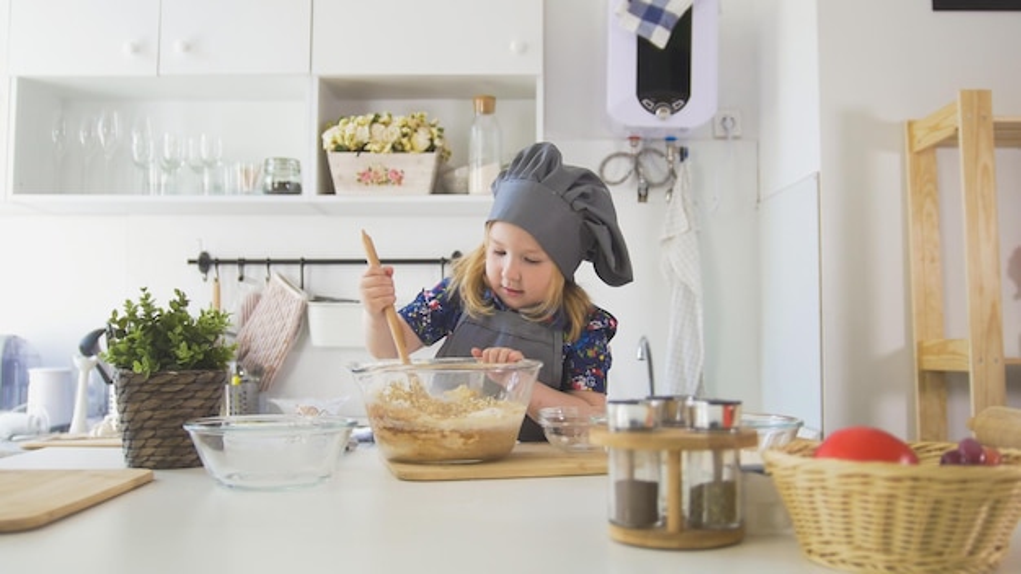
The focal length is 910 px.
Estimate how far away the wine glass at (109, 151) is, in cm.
245.7
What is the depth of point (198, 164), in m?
2.410
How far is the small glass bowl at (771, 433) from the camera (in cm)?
93.6
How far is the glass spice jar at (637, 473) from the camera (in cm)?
65.8
